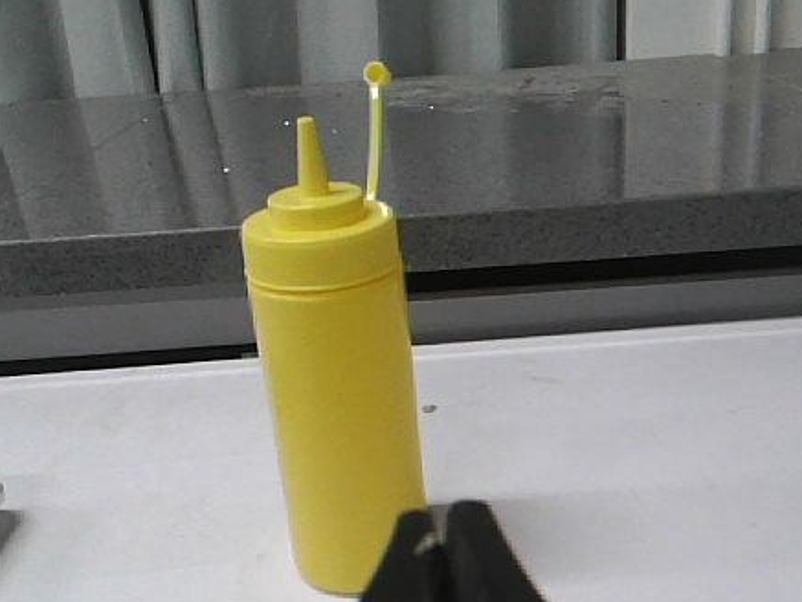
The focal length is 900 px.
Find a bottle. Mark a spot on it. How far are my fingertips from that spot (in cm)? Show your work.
Where the fingertips would meet: pixel (465, 575), depth ≈ 11.7 cm
Bottle: pixel (323, 265), depth ≈ 33.2 cm
Forward = object depth - fingertip depth = 33.2 - 11.7 = 21.5 cm
Right of the fingertips ≈ -4.6 cm
Down from the fingertips ≈ -5.5 cm
Total distance = sqrt(forward^2 + right^2 + down^2) = sqrt(21.5^2 + (-4.6)^2 + (-5.5)^2) = 22.7 cm
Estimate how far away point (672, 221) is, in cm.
58.0
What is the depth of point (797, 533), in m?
0.410
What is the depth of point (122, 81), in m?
1.113
